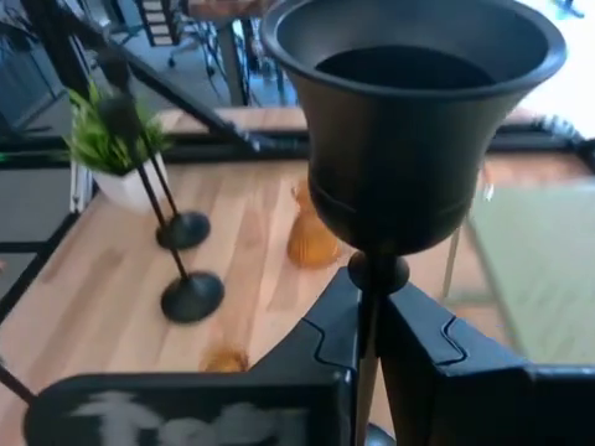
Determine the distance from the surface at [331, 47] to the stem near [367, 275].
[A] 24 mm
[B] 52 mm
[B] 52 mm
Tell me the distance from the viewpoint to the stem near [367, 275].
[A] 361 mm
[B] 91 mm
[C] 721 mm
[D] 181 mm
[B] 91 mm
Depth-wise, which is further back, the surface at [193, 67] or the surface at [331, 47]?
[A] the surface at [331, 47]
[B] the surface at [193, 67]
[B] the surface at [193, 67]
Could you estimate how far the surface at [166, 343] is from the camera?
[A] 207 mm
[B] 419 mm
[B] 419 mm
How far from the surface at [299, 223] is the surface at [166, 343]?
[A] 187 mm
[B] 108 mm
[A] 187 mm
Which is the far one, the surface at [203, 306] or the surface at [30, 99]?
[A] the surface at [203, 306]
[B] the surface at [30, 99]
[B] the surface at [30, 99]
